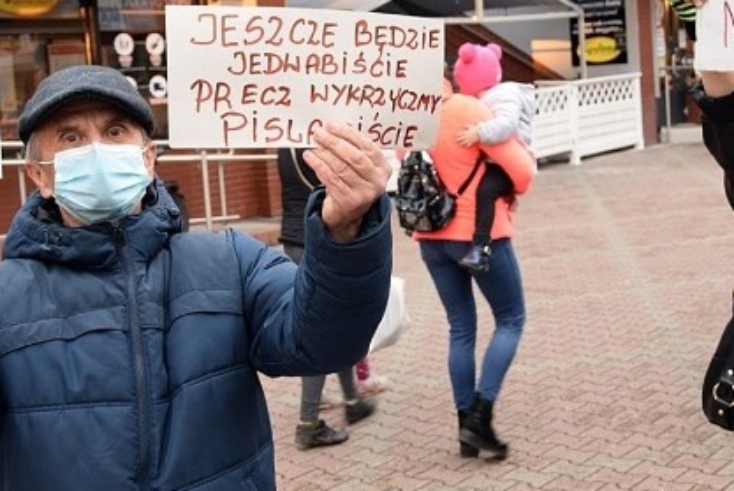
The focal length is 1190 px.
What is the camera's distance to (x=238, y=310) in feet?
7.91

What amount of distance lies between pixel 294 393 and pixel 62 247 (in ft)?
17.2

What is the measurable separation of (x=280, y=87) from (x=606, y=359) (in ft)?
18.0

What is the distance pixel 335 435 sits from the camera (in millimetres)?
6423

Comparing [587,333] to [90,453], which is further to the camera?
[587,333]

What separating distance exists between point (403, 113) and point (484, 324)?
6.38 m

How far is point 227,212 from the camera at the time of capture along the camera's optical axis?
13.7m

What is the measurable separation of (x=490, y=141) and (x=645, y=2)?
16094mm

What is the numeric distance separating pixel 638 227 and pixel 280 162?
7.42 metres

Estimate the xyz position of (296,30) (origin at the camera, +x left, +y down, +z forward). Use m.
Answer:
(0.15, -0.46, 2.57)

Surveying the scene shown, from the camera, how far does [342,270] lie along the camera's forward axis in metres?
2.19

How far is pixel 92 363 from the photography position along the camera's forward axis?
2.30m

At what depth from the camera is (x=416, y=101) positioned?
2615 mm

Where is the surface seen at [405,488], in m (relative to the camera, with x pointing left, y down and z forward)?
(-0.19, 1.14, 5.65)

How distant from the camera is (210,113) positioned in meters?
2.56

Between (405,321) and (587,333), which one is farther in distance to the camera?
(587,333)

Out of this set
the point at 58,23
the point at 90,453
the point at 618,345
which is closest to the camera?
the point at 90,453

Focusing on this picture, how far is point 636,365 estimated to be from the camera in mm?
7472

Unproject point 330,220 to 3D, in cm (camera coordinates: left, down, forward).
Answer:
(7, -5, 218)

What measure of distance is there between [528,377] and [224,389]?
5205mm

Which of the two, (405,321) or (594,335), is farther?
(594,335)

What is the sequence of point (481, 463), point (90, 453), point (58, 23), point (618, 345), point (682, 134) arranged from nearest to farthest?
point (90, 453), point (481, 463), point (618, 345), point (58, 23), point (682, 134)

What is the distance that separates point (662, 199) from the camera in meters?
14.8
